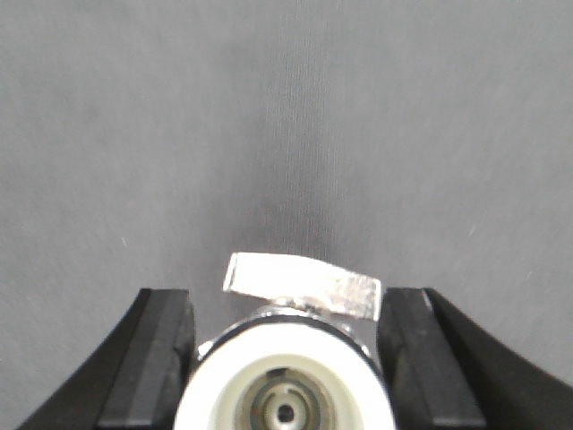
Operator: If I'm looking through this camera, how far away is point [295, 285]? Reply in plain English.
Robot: About 0.122 meters.
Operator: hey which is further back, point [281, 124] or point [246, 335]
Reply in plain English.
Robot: I'd go with point [281, 124].
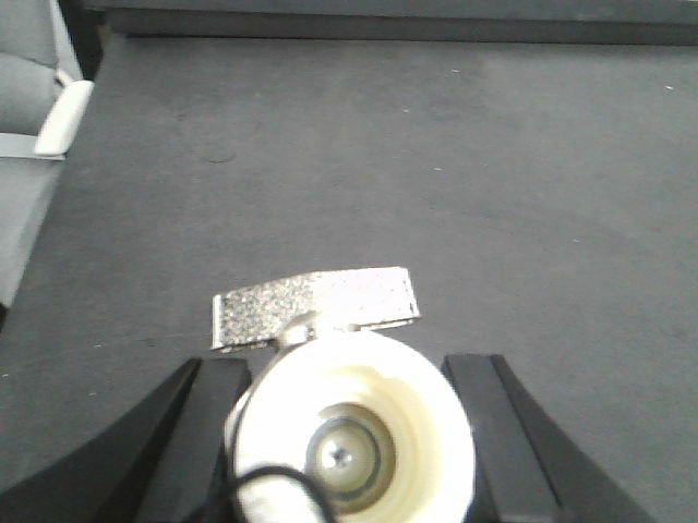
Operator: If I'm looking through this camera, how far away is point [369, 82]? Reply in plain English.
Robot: About 0.785 meters.
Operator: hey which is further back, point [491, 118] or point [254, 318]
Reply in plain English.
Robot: I'd go with point [491, 118].
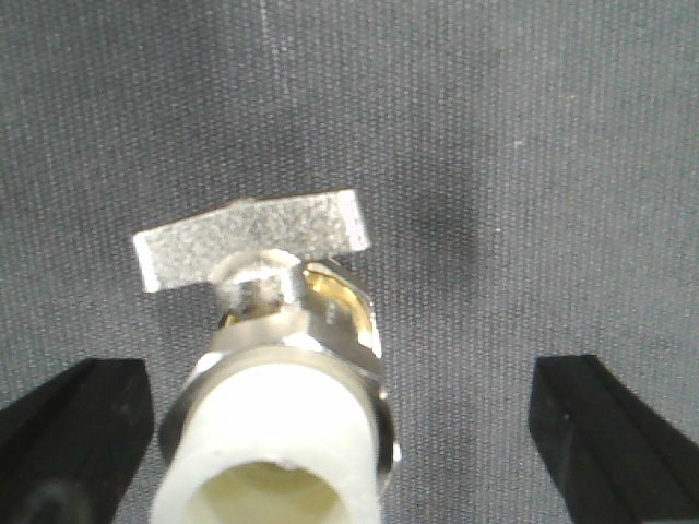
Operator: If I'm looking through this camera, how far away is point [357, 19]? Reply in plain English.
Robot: About 0.130 meters.
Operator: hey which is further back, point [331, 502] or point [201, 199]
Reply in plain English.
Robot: I'd go with point [201, 199].
